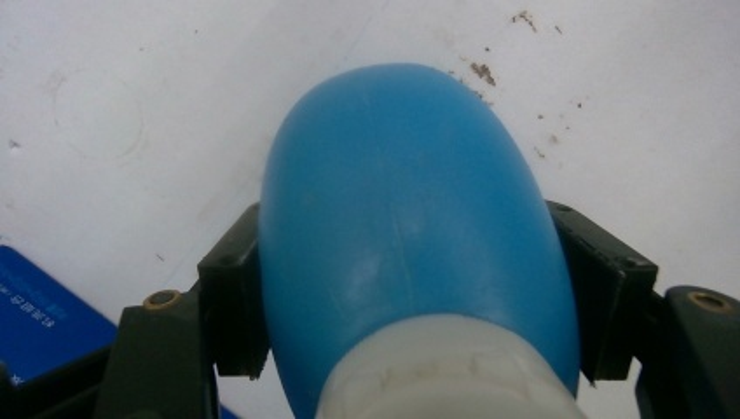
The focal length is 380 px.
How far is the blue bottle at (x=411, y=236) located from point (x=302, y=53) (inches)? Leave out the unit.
6.6
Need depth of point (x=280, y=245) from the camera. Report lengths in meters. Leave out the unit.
0.075
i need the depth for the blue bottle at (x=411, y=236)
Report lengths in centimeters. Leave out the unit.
6.7
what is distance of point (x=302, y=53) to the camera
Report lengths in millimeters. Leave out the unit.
202
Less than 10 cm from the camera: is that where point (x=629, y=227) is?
No.
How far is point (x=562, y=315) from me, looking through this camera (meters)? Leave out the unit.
0.070
